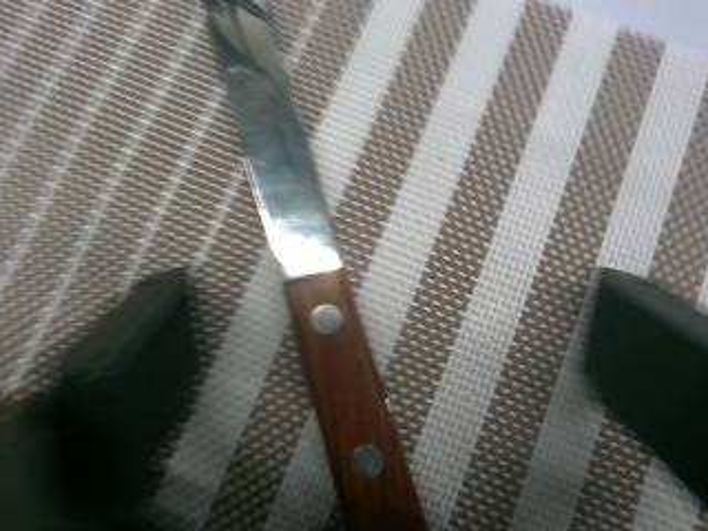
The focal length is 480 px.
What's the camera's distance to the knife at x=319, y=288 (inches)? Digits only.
3.7

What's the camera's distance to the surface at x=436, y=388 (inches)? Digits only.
3.9

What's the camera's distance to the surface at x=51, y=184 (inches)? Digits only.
4.2

